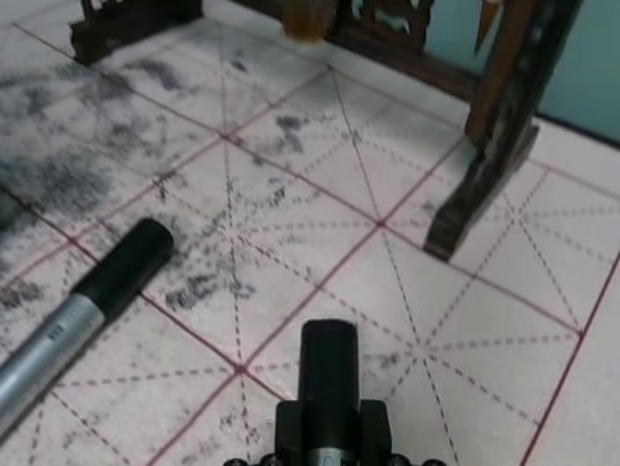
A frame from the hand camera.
From point column 356, row 63, how far is point column 91, row 143? Report lengths in cm. Round it.
Answer: 17 cm
For the log: distance between point column 192, row 463 and the marker @ column 30, row 378? Report lengths in cm. Round it.
Answer: 6 cm
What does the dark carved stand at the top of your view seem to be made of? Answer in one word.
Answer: Wood
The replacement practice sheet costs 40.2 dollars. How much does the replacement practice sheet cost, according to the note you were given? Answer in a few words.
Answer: 40.2 dollars
Can you estimate how far point column 510, row 18 is from point column 107, row 199? Report lengths in cm. Round it.
Answer: 19 cm
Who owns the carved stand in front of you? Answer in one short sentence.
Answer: I can't tell who owns it from the photo.
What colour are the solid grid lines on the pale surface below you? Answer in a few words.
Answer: Dark red
